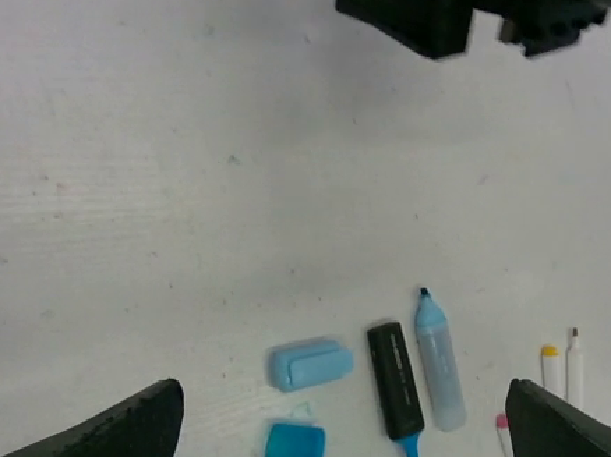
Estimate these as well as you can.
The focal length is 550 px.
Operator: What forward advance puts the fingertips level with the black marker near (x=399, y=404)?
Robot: 10.3 centimetres
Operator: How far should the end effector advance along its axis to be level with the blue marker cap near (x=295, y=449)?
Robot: 6.3 centimetres
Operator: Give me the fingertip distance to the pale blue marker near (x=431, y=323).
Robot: 22.2 centimetres
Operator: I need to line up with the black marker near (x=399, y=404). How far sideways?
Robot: Right by 2.0 centimetres
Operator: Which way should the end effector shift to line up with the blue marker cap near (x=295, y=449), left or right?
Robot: Left
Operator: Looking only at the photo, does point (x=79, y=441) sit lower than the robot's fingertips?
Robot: Yes
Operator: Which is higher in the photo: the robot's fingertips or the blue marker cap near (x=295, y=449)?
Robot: The robot's fingertips
